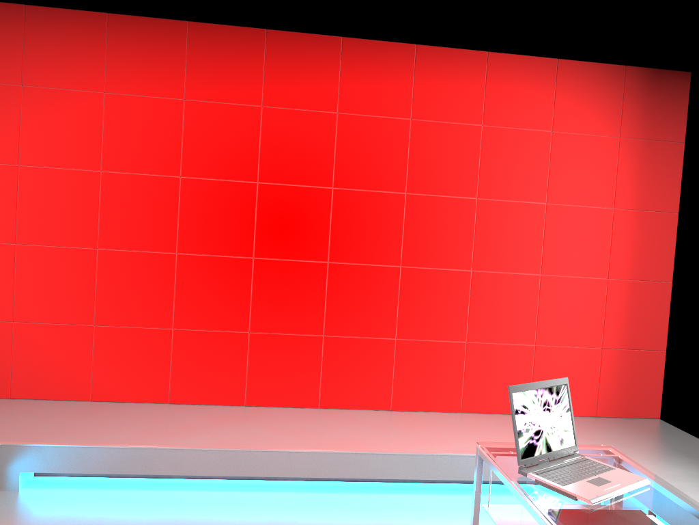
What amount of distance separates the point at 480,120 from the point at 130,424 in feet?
9.76

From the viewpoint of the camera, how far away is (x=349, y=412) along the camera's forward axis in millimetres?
4088

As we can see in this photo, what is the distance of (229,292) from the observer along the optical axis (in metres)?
4.02

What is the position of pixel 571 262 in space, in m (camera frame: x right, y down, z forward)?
(1.57, 0.00, 4.28)

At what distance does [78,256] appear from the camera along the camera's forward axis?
3904mm

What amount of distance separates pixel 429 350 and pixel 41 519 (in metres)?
2.49

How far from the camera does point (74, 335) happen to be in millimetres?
3930

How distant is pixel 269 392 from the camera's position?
4088 mm

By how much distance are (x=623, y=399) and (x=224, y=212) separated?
3121 millimetres

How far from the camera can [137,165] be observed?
3.91m

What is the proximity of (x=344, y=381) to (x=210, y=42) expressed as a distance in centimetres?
241

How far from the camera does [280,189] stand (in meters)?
4.02

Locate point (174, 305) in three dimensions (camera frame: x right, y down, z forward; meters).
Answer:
(-1.15, 0.29, 3.99)

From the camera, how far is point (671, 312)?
172 inches

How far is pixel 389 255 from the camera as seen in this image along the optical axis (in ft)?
13.5

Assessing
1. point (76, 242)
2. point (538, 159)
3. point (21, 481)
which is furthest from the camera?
point (538, 159)

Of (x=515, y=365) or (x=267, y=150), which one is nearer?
(x=267, y=150)

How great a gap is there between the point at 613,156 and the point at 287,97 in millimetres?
2308

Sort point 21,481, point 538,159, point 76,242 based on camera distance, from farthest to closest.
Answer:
point 538,159 → point 76,242 → point 21,481

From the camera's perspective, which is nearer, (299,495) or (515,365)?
(299,495)

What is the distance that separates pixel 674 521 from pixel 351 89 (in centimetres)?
311

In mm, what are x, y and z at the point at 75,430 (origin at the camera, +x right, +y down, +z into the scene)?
(-1546, 945, 3414)
